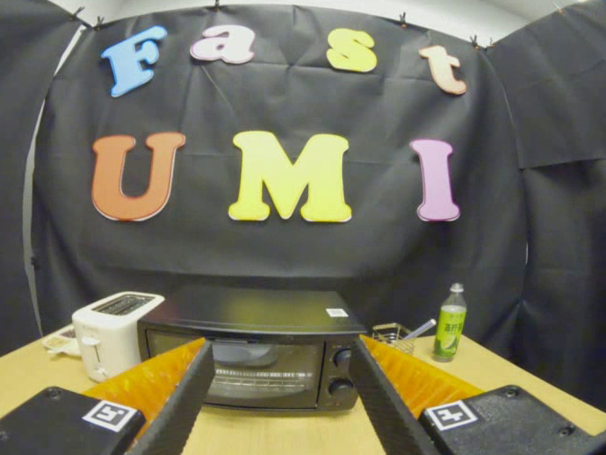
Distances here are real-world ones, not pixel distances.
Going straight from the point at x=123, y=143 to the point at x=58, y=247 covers forty-four centimetres.
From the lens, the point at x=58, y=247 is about seventy centimetres away.
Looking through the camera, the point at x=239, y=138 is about eighty-six centimetres away.
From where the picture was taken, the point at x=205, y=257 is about seventy-six centimetres away.
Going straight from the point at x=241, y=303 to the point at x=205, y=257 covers thirty-three centimetres.
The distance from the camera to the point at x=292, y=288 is seventy-eight centimetres.
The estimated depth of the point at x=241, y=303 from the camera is forty-seven centimetres.
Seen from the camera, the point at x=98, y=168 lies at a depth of seventy-five centimetres.
